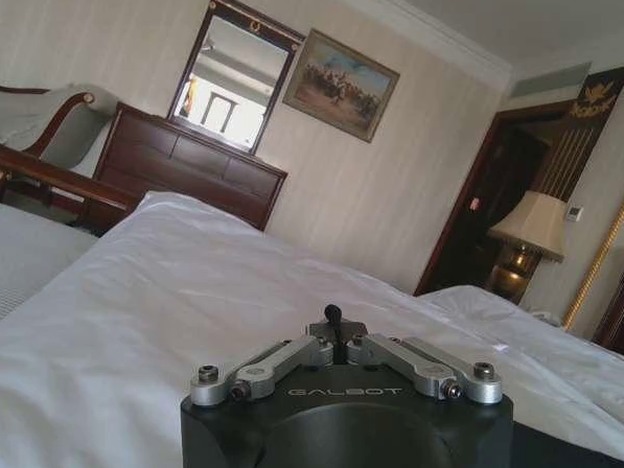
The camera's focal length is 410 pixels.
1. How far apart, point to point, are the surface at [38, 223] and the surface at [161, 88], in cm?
Just about 221.5cm.
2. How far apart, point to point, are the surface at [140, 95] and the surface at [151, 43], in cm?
Just about 37.8cm.
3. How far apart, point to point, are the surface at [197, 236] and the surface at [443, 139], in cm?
Just about 312.0cm.
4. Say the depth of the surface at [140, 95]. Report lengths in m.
Its depth is about 3.001m.
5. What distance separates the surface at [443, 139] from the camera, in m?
The surface at [443, 139] sits about 3.572m away.
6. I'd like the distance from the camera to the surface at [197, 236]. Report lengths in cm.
It's roughly 90.5cm from the lens.
